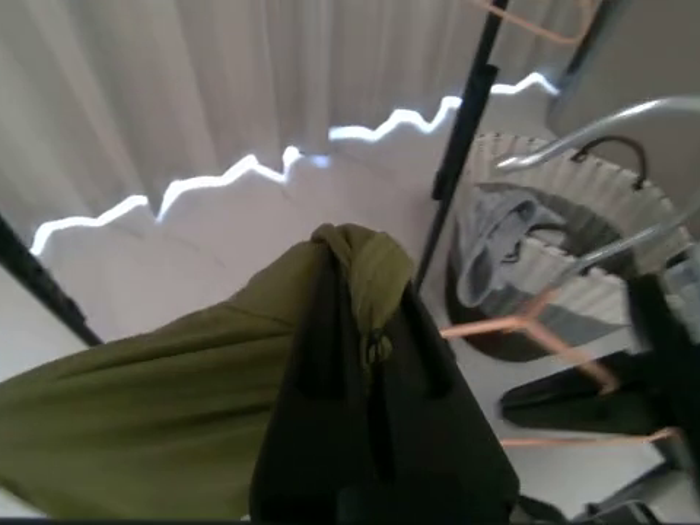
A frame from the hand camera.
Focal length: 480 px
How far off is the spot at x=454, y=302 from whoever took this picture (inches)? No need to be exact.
Maybe 50 in.
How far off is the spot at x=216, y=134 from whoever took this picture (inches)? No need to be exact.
Maybe 55 in.
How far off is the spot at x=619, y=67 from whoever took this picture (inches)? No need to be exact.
Maybe 60 in.
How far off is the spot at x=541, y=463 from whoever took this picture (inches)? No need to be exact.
Maybe 45 in.
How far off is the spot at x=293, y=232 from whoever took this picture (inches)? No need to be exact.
Maybe 57 in.
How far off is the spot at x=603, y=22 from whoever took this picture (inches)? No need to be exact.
Maybe 61 in.
